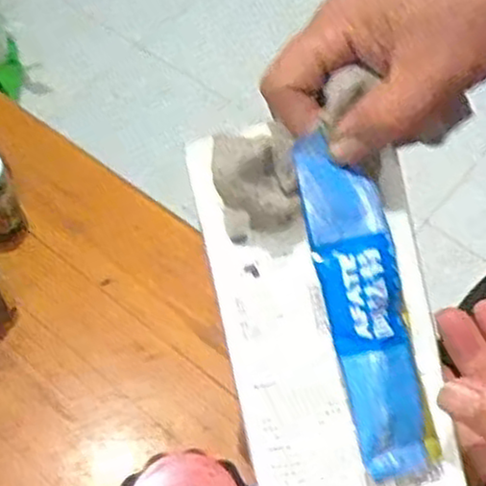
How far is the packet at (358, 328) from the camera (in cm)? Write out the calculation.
Endpoints: (320, 132), (407, 475)
Physical span ≈ 16.8 cm
Span in the image = √((407 − 320)² + (475 − 132)²) = 354 px
Focal length ≈ 740 px
Depth = focal length × physical span ÷ span in the image = 740 × 16.8 ÷ 354 = 35.1 cm
